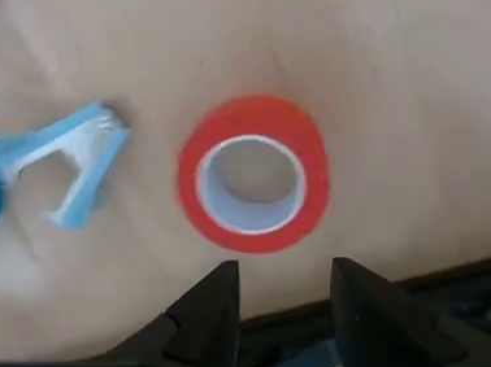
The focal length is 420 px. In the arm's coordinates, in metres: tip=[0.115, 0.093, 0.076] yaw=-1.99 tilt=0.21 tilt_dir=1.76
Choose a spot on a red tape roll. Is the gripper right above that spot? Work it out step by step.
Red tape roll: at (255, 227)
Going straight down, the gripper lands at: (298, 179)
Offset right in the image ~ -0.017 m
Offset up in the image ~ -0.023 m
Image right, in the arm's axes = (cos(yaw), sin(yaw)) = (cos(-1.99), sin(-1.99)) = (-0.407, -0.913)
Image up, in the arm's axes = (-sin(yaw), cos(yaw)) = (0.913, -0.407)
Move = offset right * image right + offset up * image up = -0.017 * (-0.407, -0.913) + (-0.023) * (0.913, -0.407) = (-0.014, 0.025) m
Goal = tip + move = (0.115, 0.093) + (-0.014, 0.025) = (0.101, 0.118) m
Length of the move = sqrt((-0.014)**2 + 0.025**2) = 0.029 m
Lined up (within 0.02 m)? 0.029 >= 0.02, so no
